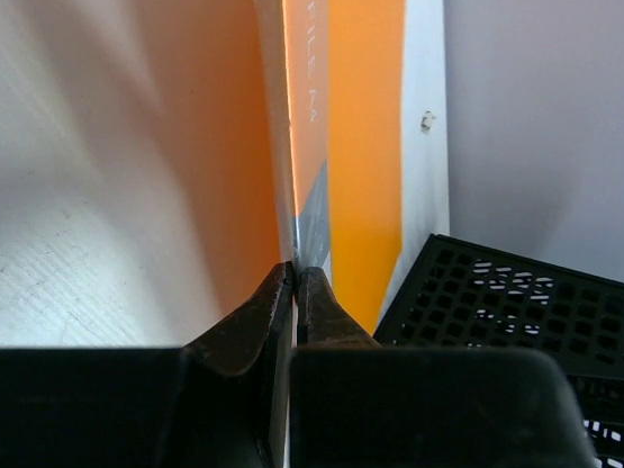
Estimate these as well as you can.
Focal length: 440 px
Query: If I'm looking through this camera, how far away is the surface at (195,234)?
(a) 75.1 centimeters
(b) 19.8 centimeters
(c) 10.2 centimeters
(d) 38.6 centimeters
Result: (b) 19.8 centimeters
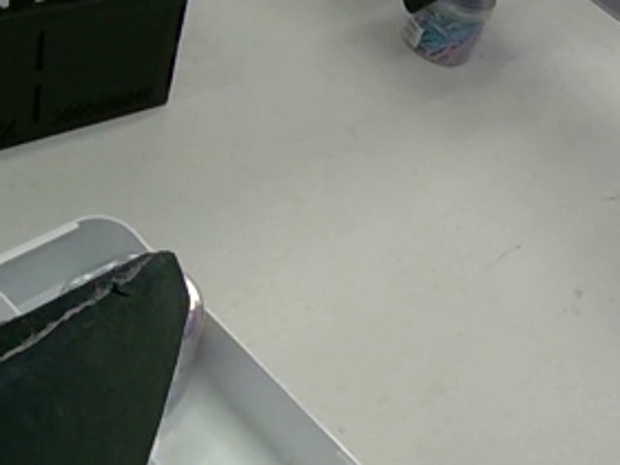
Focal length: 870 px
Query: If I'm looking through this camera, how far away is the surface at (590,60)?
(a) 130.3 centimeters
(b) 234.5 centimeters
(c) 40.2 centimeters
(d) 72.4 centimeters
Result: (d) 72.4 centimeters
